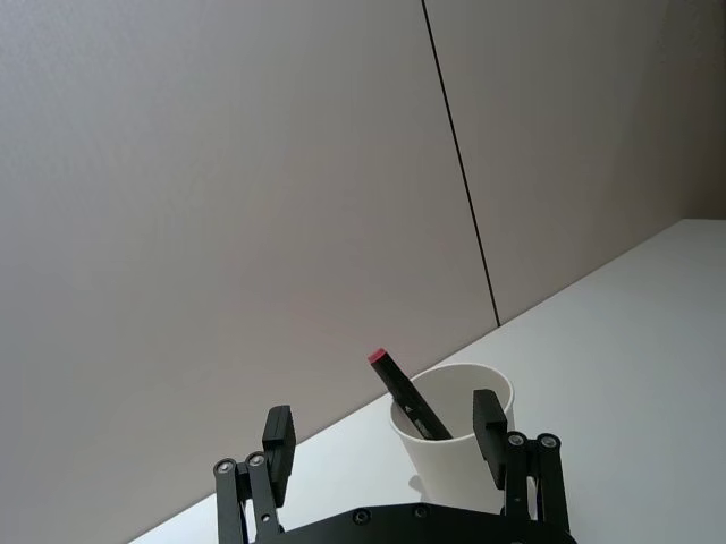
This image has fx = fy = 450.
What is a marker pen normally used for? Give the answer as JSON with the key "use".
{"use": "writing or drawing"}
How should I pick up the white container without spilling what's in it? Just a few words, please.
Grip its sides and keep it upright.
Is the pen located at (403,397) nearer to the camera than the surface at (49,360), or the other way round?
the pen located at (403,397)
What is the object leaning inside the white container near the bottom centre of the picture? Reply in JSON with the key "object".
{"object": "black marker pen with a red end"}
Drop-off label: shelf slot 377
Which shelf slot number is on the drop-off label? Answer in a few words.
Slot 377
